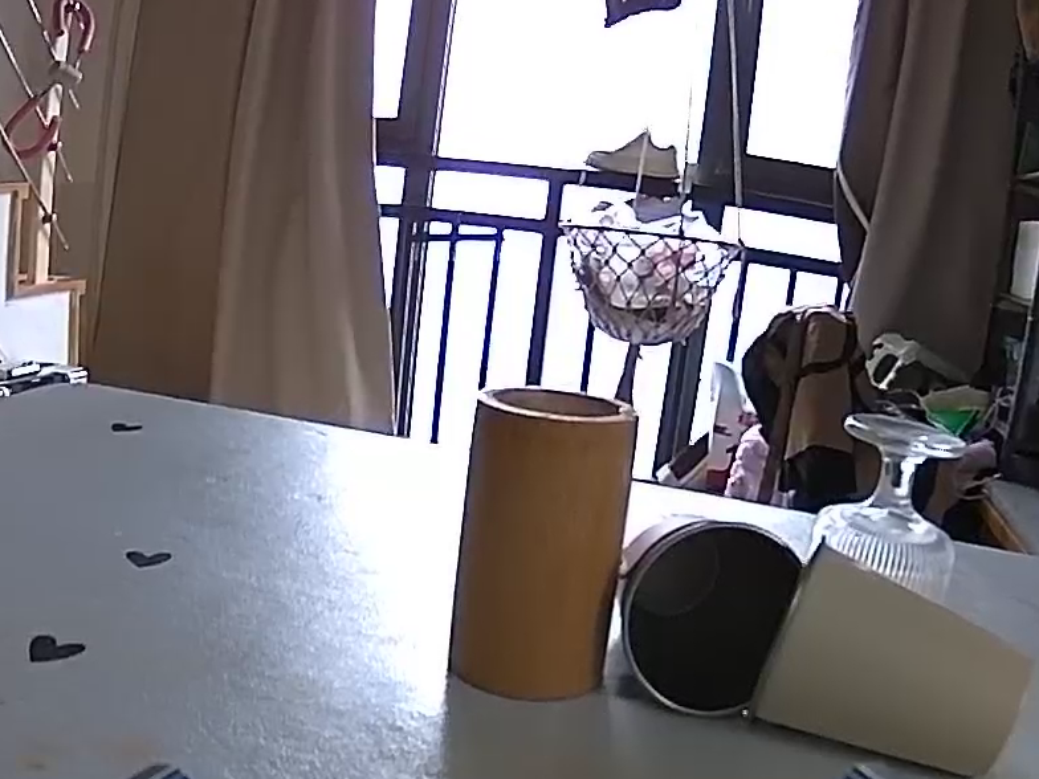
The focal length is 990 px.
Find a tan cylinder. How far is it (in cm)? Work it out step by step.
Pixel: (551, 456)
Edge pixels: (462, 535), (618, 554)
Size in the image = sqrt((618 - 462)^2 + (554 - 535)^2) = 157 px
Real size: about 6.5 cm
Depth = focal length * real size / size in the image = 990 * 6.5 / 157 = 41.0 cm
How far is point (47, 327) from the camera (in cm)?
207.6
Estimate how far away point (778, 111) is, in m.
2.495
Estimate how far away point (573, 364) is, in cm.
279.5
